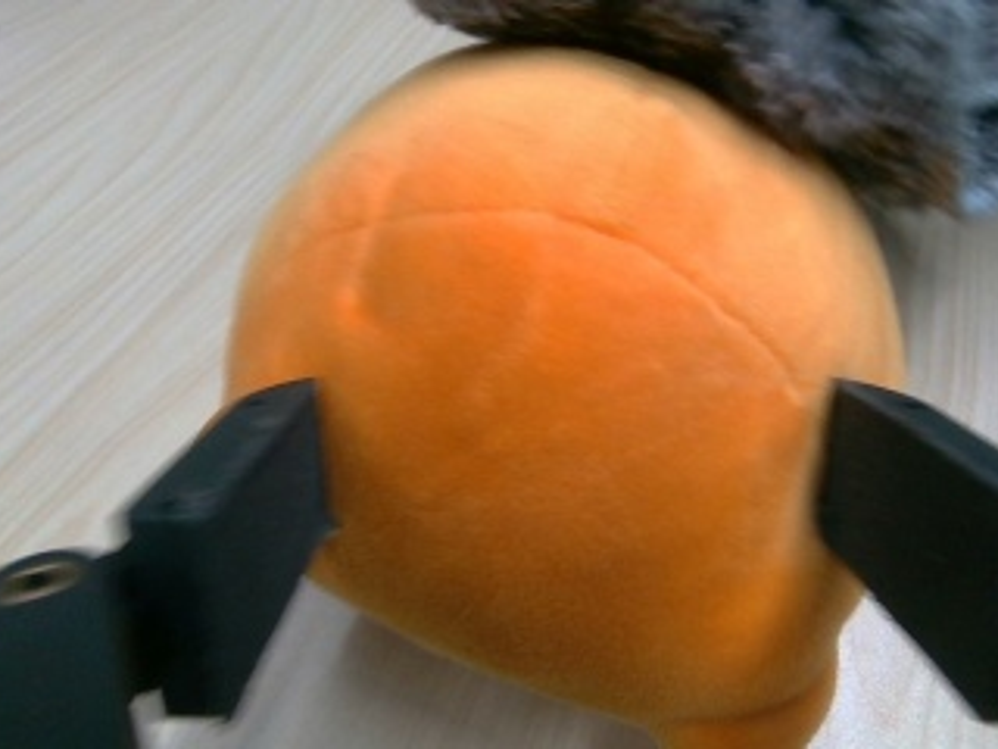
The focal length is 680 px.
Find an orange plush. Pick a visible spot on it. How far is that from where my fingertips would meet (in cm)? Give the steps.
Where the fingertips would meet: at (569, 419), depth ≈ 11.4 cm
Orange plush: at (569, 282), depth ≈ 8.3 cm
Ahead = object depth - fingertip depth = 8.3 - 11.4 = -3.1 cm
Right of the fingertips ≈ -0.3 cm
Down from the fingertips ≈ -1.9 cm
Total distance = √(ahead² + right² + down²) = √((-3.1)² + (-0.3)² + (-1.9)²) = 3.6 cm
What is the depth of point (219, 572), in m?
0.06
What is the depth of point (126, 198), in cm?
25.3
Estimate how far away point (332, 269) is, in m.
0.09
